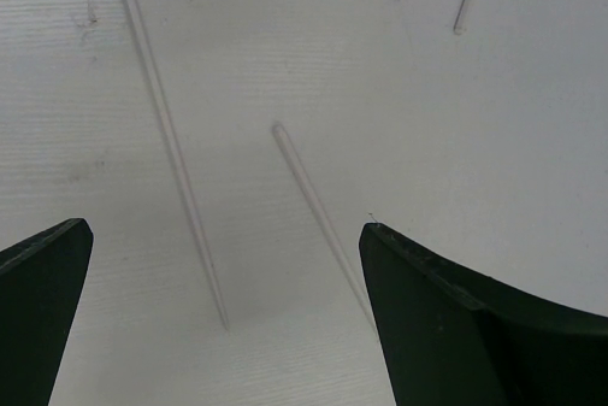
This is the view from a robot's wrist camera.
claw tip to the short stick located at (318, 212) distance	18.7cm
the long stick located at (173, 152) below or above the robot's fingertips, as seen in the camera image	above
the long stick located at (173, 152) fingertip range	14.8cm
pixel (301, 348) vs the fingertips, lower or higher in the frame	lower
